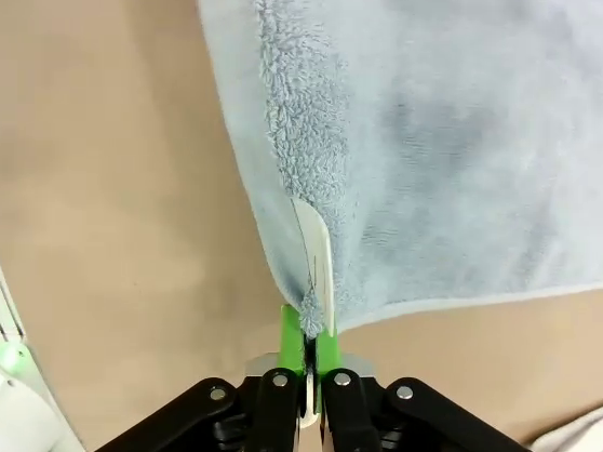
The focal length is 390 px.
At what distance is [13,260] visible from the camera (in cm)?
16.9

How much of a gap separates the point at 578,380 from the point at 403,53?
0.302m

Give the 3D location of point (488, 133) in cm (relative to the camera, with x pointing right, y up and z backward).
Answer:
(8.1, 4.0, -15.4)

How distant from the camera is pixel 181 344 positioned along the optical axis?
197 millimetres

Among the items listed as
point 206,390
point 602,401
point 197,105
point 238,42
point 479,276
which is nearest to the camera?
point 206,390

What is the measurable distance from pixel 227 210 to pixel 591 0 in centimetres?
21.3

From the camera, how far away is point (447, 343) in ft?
0.703

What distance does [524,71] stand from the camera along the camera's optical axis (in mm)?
153

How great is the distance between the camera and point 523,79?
0.154 m

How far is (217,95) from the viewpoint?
14.9 cm

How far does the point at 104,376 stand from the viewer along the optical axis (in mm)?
204

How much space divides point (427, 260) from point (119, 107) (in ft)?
0.499

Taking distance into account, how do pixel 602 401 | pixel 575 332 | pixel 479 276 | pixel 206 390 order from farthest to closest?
1. pixel 602 401
2. pixel 575 332
3. pixel 479 276
4. pixel 206 390

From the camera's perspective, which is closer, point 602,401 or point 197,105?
point 197,105

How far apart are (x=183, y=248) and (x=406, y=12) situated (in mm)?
139

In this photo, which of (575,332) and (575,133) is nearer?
(575,133)

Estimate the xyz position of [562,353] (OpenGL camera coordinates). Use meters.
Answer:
(0.195, -0.093, -0.235)

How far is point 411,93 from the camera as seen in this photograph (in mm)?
146

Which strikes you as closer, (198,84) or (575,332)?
(198,84)

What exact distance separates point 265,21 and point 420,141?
0.255ft

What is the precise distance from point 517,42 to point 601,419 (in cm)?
37.4

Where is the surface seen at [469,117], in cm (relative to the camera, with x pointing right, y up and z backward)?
(7.1, 4.6, -15.1)

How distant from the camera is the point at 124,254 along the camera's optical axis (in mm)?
173
